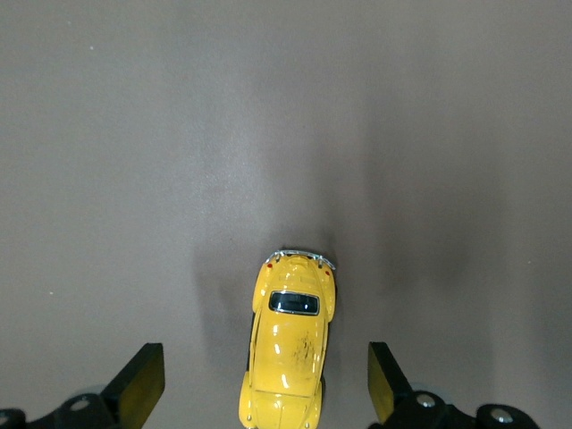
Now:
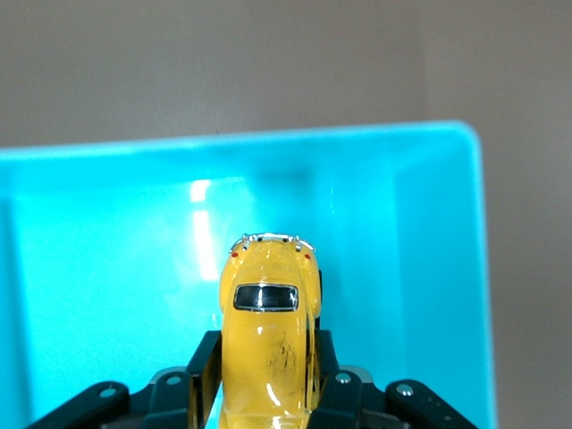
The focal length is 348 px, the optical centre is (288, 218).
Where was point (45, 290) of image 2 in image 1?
out of view
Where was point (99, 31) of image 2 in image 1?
[79, 328]
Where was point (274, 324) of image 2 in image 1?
moved
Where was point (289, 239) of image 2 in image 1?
moved
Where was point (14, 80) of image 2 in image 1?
out of view
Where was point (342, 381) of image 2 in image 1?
on the gripper
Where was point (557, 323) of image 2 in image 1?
out of view
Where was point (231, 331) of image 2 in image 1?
moved
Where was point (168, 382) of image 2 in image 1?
on the gripper
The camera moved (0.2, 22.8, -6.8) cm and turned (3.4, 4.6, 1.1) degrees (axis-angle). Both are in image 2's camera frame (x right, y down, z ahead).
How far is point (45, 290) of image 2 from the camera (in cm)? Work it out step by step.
In image 1: out of view, so can't triangulate
Depth ≈ 26.4 cm
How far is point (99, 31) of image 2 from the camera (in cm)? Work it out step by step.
In image 1: (79, 328)
Lens distortion: small
With the camera's turn undone = (79, 328) rotated by (-3.4, -4.6, -1.1) degrees = (36, 363)
Disparity in y = 363 − 31 = 332 px
Pixels from centre = 363 − 218 = 145 px
Depth = (focal length × move down − pixels from centre × move ahead) ÷ disparity = (348 × 22.8 − 145 × (-6.8)) ÷ 332 = (7934.4 − (-986)) ÷ 332 = 8920.4 ÷ 332 = 26.9 cm
